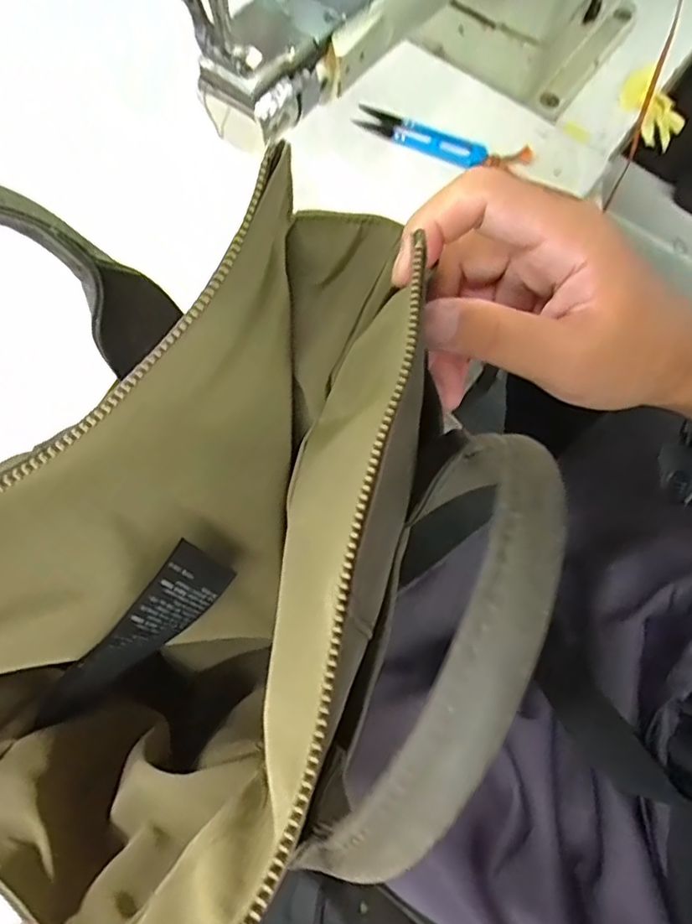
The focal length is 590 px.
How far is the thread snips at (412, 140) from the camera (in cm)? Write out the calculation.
Endpoints: (354, 119), (481, 164)
Real size ~ 9.7 cm
Size in pixels = sqrt((481 - 354)**2 + (164 - 119)**2) = 135 px
Depth = focal length * real size / size in pixels = 590 * 9.7 / 135 = 42.4 cm
